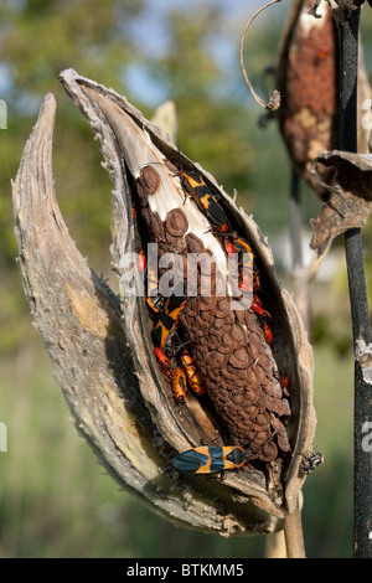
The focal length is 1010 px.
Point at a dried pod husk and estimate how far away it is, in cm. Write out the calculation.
Position in the image: (125, 345)
Endpoints: (47, 99), (237, 531)
Size in pixels = sqrt((237 - 47)^2 + (531 - 99)^2) = 472 px
Real size: about 9.8 cm
Depth = focal length * real size / size in pixels = 1010 * 9.8 / 472 = 21.0 cm
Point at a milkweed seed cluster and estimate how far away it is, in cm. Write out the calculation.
Position in the image: (215, 329)
Endpoints: (170, 168), (252, 463)
Size in pixels = sqrt((252 - 170)^2 + (463 - 168)^2) = 306 px
Real size: about 6.0 cm
Depth = focal length * real size / size in pixels = 1010 * 6.0 / 306 = 19.8 cm
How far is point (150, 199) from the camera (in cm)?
19.8
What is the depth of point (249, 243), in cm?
19.7
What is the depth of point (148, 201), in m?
0.198
